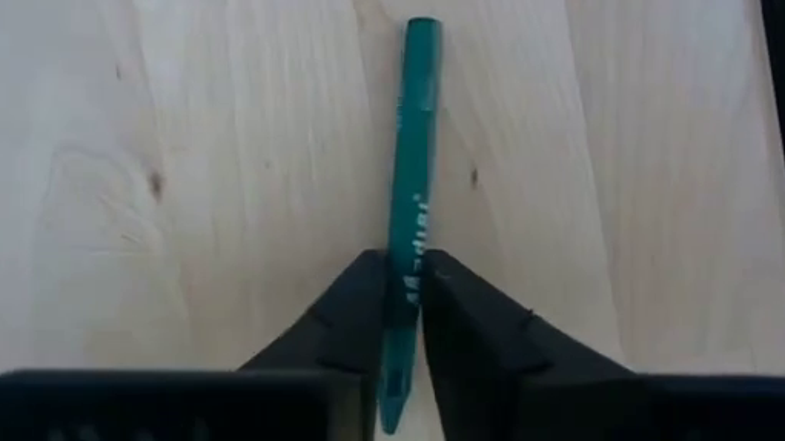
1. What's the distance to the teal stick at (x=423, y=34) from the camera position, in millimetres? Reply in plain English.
From the viewpoint of this photo, the teal stick at (x=423, y=34) is 99 millimetres away.
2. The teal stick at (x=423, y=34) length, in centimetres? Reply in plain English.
A ruler laid along the teal stick at (x=423, y=34) would read about 8.3 centimetres.
